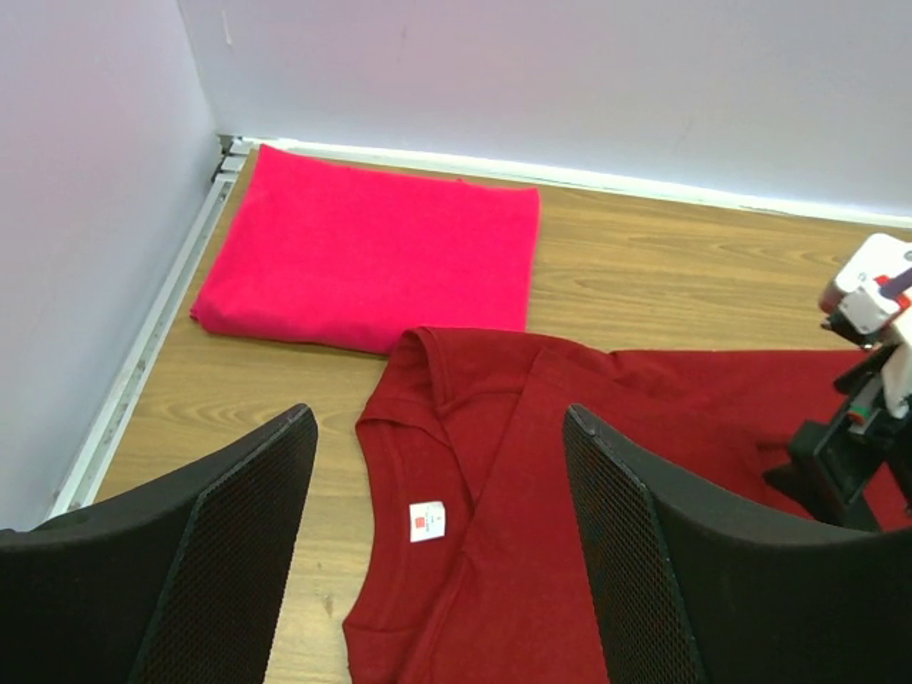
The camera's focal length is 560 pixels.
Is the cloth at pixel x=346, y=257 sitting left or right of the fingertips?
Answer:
left
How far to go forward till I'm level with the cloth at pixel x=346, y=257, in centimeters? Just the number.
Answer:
29
